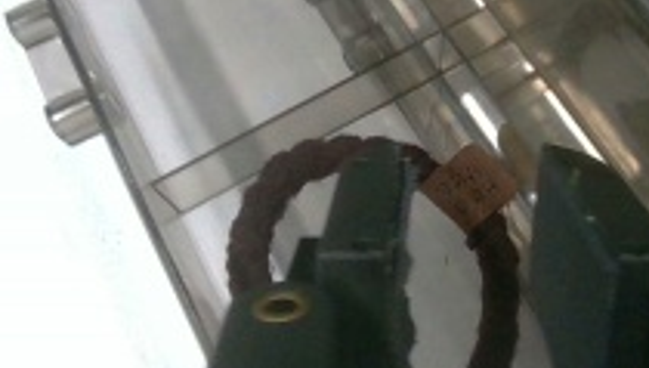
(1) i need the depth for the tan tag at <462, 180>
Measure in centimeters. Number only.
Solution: 11
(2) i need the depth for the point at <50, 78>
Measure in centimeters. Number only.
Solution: 14
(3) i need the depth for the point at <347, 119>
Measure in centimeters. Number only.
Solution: 18
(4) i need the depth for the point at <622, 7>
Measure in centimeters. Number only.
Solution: 8
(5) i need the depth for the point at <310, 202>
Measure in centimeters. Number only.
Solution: 18
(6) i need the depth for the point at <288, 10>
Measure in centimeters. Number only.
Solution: 20
